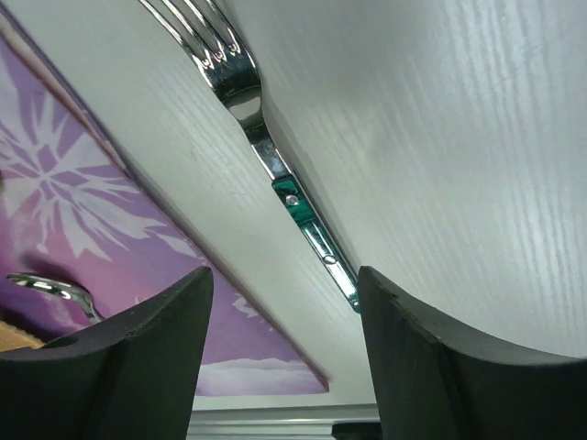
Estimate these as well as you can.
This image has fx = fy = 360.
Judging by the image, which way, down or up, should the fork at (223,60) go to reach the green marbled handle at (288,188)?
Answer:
down
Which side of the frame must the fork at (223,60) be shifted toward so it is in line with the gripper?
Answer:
right
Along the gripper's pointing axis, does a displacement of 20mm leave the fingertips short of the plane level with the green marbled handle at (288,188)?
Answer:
yep
